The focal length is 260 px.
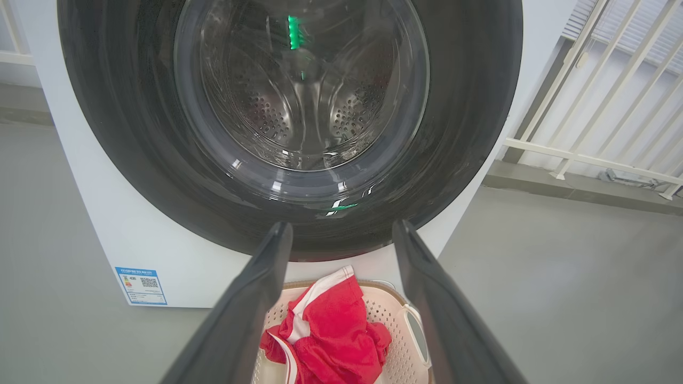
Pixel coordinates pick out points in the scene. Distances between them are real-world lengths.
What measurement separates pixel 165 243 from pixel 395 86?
1.455ft

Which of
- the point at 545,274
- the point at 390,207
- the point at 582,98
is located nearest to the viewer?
the point at 390,207

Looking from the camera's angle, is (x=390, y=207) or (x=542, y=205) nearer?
(x=390, y=207)

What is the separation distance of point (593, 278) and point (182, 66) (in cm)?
136.3

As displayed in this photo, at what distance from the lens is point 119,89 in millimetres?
274

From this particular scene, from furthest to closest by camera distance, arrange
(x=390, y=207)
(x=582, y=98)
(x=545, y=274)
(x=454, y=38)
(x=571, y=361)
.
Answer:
(x=582, y=98) > (x=545, y=274) > (x=571, y=361) > (x=390, y=207) > (x=454, y=38)

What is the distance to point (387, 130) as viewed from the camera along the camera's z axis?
39.0 centimetres

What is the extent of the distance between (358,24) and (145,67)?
0.246 m

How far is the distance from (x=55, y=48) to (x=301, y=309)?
0.492m

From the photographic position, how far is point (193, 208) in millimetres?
359

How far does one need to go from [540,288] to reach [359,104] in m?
0.887

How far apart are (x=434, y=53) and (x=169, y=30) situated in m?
0.294

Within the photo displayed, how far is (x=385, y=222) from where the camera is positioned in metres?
0.395

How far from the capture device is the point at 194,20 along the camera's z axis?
0.935 ft

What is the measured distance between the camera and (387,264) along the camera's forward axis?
518 mm

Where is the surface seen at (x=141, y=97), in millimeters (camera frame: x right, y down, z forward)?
(-226, -99, 287)

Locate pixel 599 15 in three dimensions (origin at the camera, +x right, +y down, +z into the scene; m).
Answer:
(1.123, -0.734, 1.042)

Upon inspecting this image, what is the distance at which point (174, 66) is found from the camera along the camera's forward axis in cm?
29.7

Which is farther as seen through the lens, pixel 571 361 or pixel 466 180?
pixel 571 361

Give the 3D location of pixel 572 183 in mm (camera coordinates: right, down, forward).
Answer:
(1351, -8, 1460)

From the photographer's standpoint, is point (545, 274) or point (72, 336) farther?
point (545, 274)

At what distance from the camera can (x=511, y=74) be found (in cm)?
29.7

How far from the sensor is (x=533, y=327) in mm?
682
